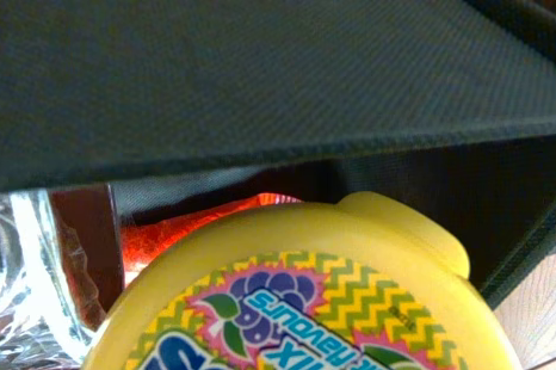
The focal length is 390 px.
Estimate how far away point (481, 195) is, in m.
0.077
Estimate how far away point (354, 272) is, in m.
0.062
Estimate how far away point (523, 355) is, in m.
0.585
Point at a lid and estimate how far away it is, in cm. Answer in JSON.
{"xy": [307, 320], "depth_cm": 6.9}
